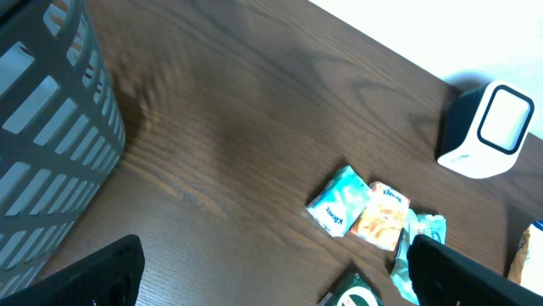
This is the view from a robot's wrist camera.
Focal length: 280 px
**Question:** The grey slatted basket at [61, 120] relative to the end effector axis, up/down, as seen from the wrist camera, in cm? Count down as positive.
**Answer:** -2.1

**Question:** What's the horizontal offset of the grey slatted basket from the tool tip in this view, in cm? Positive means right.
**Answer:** -12.0

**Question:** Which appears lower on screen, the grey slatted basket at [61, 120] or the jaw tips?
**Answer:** the jaw tips

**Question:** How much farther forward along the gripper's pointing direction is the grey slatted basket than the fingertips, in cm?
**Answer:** 7.7

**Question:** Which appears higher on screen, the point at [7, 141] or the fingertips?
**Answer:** the point at [7, 141]

